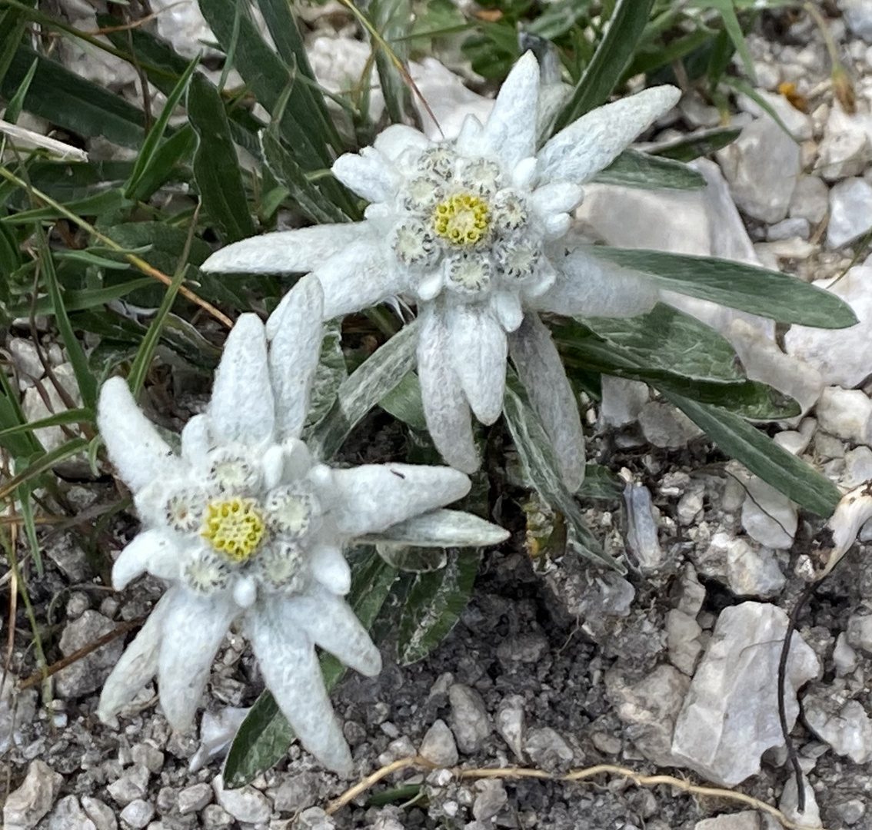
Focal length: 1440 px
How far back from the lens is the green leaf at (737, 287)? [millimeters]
The green leaf at (737, 287) sits about 156 mm away.

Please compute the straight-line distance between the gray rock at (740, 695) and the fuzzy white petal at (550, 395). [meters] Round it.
approx 0.04 m

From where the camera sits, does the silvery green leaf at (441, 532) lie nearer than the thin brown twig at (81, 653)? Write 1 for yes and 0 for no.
1

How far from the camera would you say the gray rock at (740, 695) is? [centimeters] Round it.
That's 17 cm.

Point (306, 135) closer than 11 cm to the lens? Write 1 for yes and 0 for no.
0

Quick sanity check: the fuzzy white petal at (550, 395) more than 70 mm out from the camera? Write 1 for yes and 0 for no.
1

